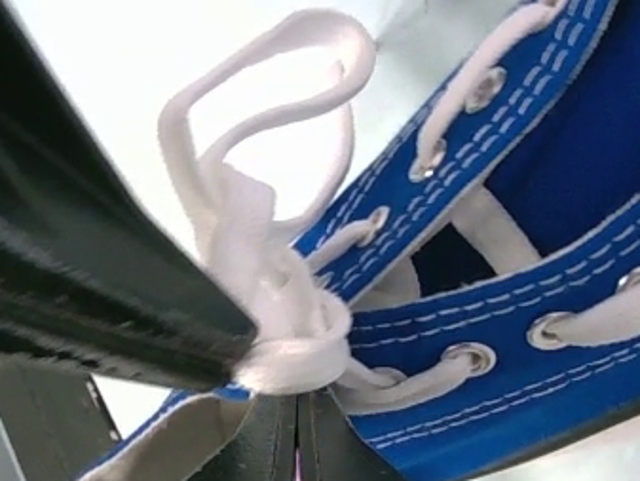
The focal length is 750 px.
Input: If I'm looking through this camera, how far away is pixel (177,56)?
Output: 28.8 cm
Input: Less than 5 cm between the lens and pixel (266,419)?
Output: no
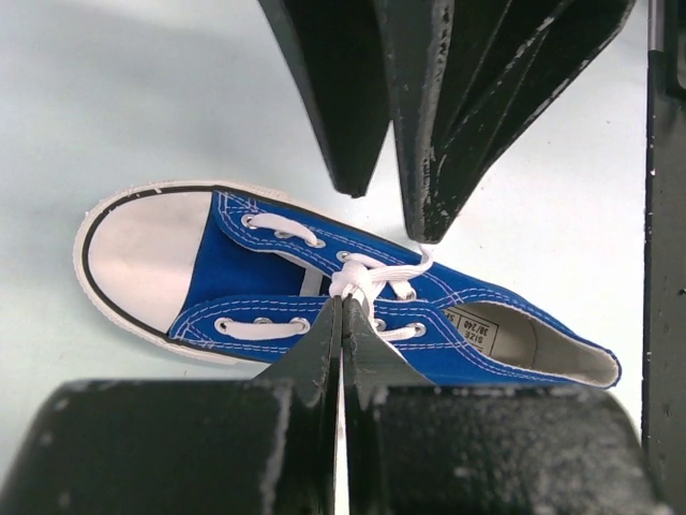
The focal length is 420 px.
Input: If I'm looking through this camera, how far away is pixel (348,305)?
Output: 13.9 cm
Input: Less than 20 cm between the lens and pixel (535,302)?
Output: no
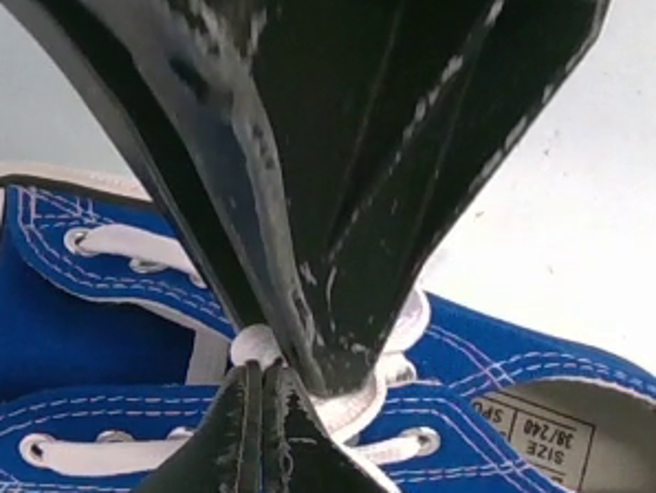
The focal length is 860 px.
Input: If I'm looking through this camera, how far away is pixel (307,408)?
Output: 12.6 cm
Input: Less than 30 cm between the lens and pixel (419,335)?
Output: yes
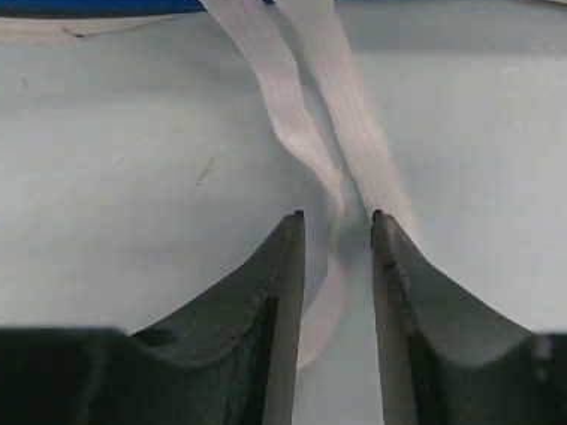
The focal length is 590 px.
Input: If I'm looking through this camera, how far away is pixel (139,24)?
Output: 14.2 cm
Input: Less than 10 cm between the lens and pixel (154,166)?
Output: no
